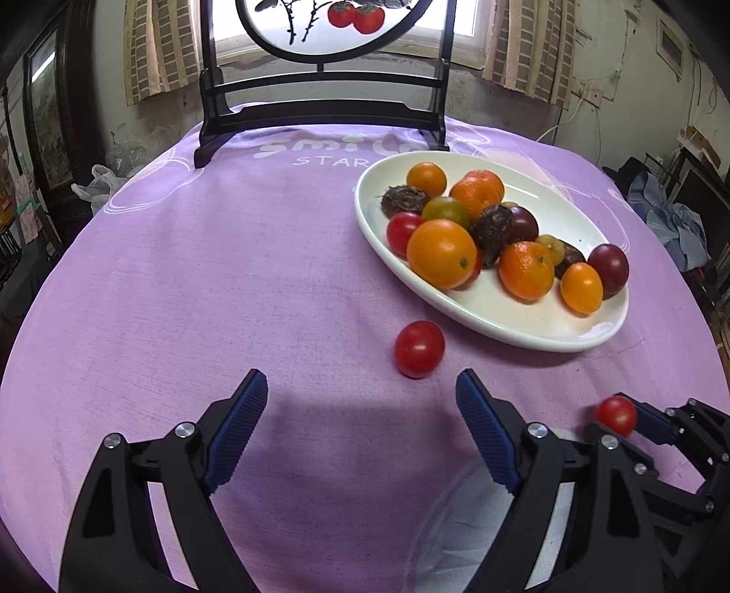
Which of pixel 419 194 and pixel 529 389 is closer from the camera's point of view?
pixel 529 389

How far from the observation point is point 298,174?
0.905ft

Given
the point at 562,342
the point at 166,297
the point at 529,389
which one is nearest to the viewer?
the point at 562,342

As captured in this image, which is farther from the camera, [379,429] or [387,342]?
[387,342]

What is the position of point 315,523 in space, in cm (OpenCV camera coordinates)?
(-2.1, 10.4, 9.9)

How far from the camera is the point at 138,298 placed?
167 mm

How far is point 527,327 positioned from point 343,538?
0.541 ft

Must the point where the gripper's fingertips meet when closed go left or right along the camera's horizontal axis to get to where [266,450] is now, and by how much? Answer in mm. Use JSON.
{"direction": "left", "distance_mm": 47}

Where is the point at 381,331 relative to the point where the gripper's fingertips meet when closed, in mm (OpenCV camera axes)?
(12, -16, 36)

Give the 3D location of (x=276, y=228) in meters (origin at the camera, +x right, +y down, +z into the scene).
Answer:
(-0.070, -0.060, 0.222)

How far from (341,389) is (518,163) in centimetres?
40.6

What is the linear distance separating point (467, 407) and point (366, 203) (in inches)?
6.25

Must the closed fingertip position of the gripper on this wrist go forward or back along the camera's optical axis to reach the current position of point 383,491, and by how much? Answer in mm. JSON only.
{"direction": "back", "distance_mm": 20}

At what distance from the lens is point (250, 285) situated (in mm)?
183

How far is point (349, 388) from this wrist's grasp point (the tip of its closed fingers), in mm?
18

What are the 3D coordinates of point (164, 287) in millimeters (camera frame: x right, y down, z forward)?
(-150, -10, 176)

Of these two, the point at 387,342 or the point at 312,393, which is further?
the point at 387,342

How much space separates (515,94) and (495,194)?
951 millimetres

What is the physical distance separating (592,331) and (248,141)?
1.609 ft

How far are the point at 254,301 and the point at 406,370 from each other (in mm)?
106

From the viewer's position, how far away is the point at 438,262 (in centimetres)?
13.5

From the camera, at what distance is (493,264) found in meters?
0.184

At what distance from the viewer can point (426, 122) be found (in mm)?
341

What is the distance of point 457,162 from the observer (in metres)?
0.276

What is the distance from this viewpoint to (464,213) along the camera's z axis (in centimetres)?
18.6

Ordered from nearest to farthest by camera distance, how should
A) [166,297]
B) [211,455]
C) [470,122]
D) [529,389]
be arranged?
[211,455], [529,389], [166,297], [470,122]

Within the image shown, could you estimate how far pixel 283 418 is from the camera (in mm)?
131
